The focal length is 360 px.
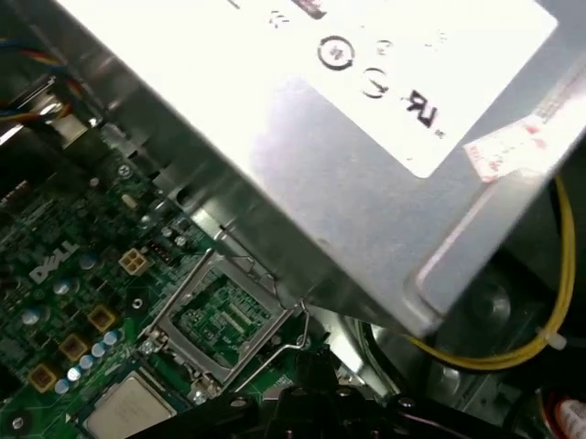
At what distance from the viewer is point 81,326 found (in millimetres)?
179

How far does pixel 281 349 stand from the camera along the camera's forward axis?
174 millimetres

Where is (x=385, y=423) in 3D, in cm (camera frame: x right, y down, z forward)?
(2.5, 5.4, 9.7)

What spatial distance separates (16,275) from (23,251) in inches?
0.48

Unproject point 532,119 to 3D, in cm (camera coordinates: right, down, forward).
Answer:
(4.2, -1.8, 6.2)

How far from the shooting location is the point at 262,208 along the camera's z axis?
66 millimetres

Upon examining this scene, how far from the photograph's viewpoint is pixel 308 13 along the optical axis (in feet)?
0.202

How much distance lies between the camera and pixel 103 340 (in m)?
0.177

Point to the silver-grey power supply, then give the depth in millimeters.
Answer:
[320, 137], 58 millimeters

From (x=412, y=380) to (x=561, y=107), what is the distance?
17.6 cm

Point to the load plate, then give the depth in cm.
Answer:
(221,315), 18.7 cm

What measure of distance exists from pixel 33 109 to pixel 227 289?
122mm

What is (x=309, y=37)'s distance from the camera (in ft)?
0.199

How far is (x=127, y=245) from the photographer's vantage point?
18.9cm

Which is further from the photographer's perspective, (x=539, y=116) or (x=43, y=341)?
(x=43, y=341)

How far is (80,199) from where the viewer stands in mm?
190

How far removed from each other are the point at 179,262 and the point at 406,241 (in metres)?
0.156

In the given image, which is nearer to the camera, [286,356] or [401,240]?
[401,240]

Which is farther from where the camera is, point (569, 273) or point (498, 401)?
point (498, 401)
